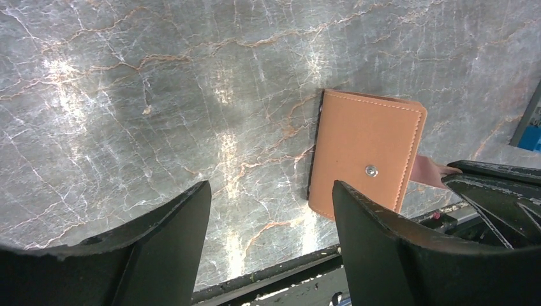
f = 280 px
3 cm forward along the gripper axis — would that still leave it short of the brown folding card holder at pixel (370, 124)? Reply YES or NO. YES.
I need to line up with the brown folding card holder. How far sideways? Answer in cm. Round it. right by 7
